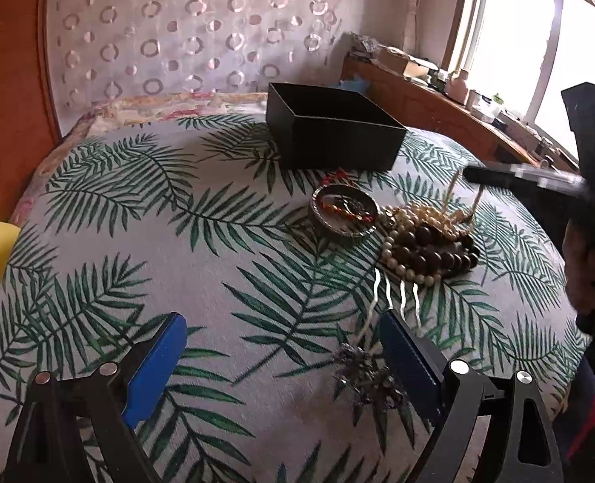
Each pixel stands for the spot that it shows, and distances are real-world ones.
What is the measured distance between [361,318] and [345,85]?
1.93 m

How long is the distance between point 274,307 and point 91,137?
347mm

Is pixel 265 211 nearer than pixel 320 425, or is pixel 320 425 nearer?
pixel 320 425

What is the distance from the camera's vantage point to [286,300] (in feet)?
0.50

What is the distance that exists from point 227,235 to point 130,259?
0.07m

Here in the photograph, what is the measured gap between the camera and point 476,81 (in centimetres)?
121.6

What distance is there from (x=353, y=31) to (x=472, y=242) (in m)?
2.36

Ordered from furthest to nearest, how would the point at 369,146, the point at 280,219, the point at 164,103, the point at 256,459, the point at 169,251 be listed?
the point at 164,103
the point at 369,146
the point at 280,219
the point at 169,251
the point at 256,459

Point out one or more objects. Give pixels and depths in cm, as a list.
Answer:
- dark metal hair comb (370, 374): 12.7 cm
- small round dish (342, 213): 20.5 cm
- leaf-print bed cover (114, 251): 15.2 cm

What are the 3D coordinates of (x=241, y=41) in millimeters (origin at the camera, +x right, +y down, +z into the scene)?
(-402, -1511, 1515)

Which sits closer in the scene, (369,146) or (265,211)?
(265,211)

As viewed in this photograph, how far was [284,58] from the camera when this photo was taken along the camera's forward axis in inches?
67.66

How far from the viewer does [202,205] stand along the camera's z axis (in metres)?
0.20

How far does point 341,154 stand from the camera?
0.816 ft

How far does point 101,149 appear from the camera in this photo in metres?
0.24

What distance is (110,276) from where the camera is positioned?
13.8 centimetres

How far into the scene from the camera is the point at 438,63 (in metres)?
1.47

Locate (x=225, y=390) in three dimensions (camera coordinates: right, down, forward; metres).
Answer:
(-0.035, 0.074, 0.111)
